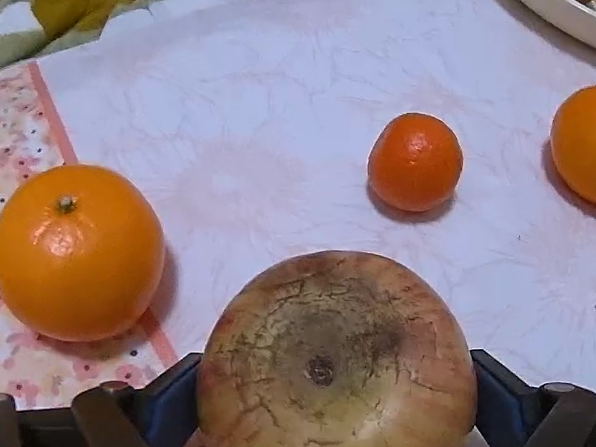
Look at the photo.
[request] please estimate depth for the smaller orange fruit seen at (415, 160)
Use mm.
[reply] about 197 millimetres
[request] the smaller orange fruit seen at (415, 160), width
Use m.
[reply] about 0.034 metres
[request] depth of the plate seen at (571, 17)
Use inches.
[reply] about 11.0 inches
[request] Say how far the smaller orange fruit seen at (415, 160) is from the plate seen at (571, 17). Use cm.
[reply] about 16.7 centimetres
